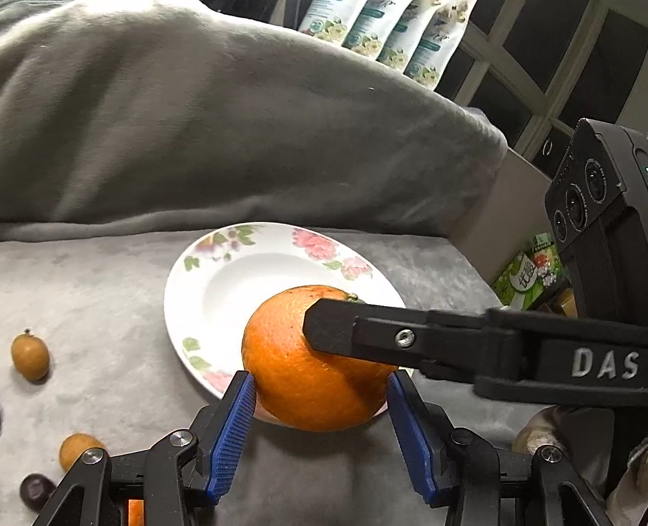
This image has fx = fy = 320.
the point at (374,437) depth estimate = 7.0 inches
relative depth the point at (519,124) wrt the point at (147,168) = 49.3 inches
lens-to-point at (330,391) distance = 4.1 inches
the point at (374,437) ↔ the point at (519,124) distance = 77.3 inches
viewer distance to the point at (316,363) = 4.1 inches
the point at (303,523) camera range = 4.8 inches
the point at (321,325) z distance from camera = 4.1 inches
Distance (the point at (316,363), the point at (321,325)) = 0.5 inches
